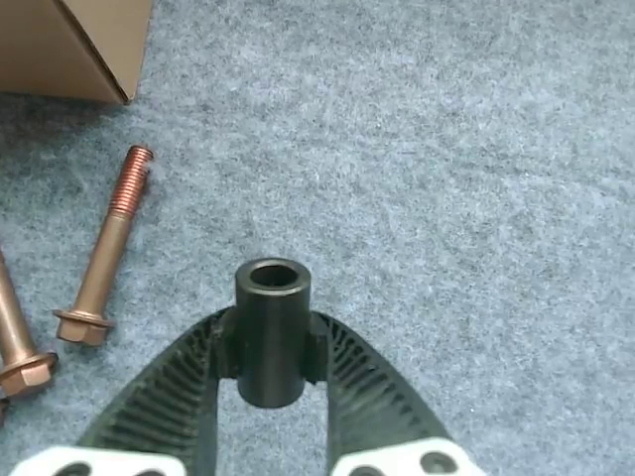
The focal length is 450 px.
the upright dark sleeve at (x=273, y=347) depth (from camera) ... 11cm
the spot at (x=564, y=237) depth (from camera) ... 18cm
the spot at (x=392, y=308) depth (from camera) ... 17cm
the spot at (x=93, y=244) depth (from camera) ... 17cm
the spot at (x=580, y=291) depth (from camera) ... 18cm
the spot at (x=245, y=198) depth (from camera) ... 18cm
